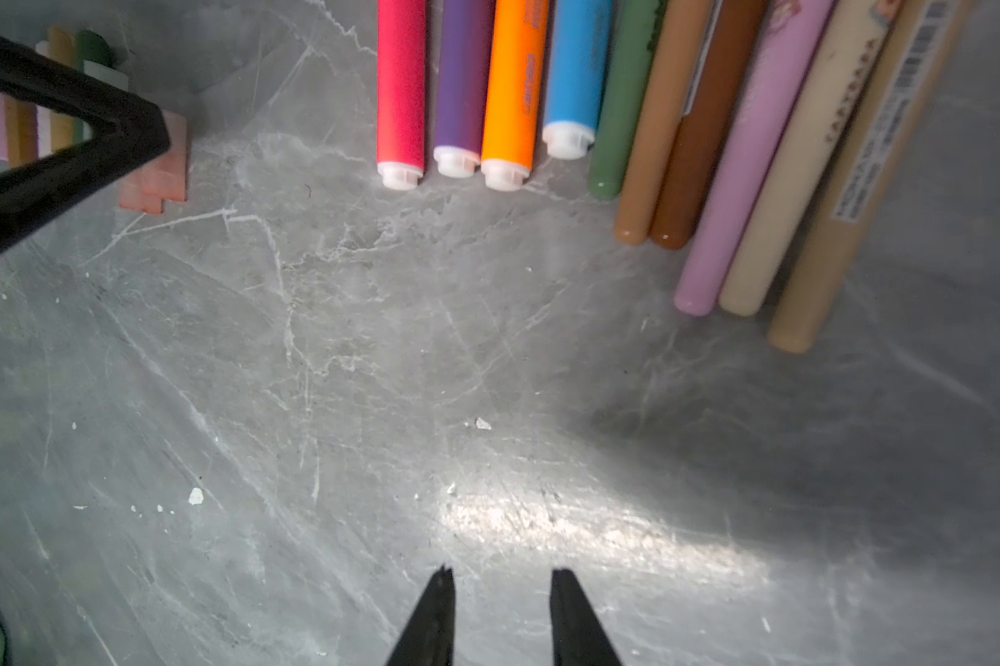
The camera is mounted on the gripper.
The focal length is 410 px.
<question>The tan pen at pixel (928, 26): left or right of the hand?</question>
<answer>right</answer>
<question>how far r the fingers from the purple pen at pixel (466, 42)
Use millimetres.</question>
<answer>141 mm</answer>
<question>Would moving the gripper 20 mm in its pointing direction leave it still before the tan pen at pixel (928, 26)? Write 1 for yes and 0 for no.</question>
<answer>1</answer>
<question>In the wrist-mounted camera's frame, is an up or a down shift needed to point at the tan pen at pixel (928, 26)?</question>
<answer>up</answer>
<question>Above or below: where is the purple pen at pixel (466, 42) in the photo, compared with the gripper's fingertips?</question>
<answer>above</answer>
